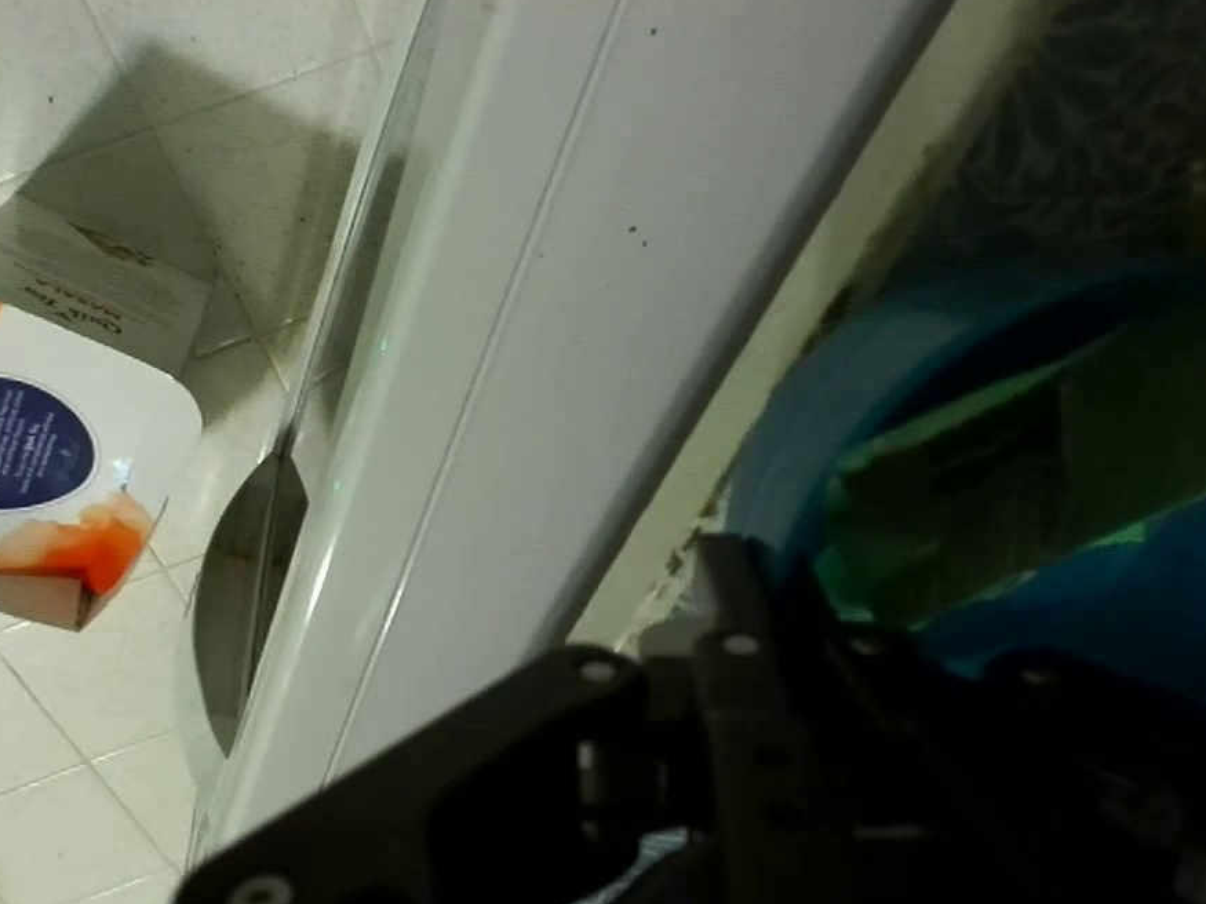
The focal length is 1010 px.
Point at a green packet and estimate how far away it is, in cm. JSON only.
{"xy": [1023, 477], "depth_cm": 15.2}
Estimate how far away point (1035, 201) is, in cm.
17.8
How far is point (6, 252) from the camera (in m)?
0.41
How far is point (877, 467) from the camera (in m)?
0.15
